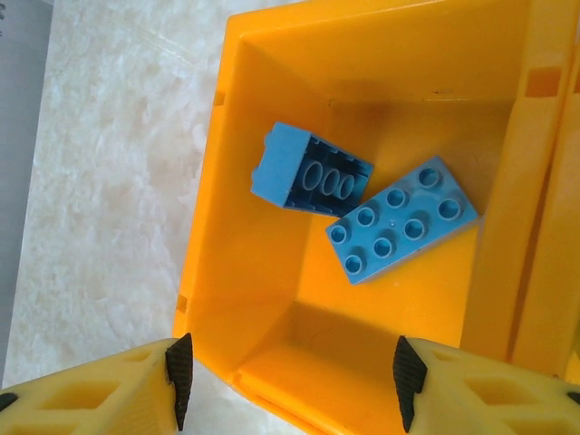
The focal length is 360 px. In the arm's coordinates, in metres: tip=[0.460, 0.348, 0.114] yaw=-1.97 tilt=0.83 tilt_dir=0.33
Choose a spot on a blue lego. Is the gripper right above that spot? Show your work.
Blue lego: at (304, 174)
Going straight down, the gripper lands at: (411, 315)
Offset right in the image ~ -0.021 m
Offset up in the image ~ 0.061 m
Image right, in the arm's axes = (cos(yaw), sin(yaw)) = (cos(-1.97), sin(-1.97)) = (-0.389, -0.921)
Image up, in the arm's axes = (-sin(yaw), cos(yaw)) = (0.921, -0.389)
Move = offset right * image right + offset up * image up = -0.021 * (-0.389, -0.921) + 0.061 * (0.921, -0.389) = (0.064, -0.004) m
Target = tip + move = (0.460, 0.348) + (0.064, -0.004) = (0.524, 0.344) m
Length of the move = sqrt(0.064**2 + (-0.004)**2) = 0.064 m
Lined up (within 0.02 m)? 0.064 >= 0.02, so no
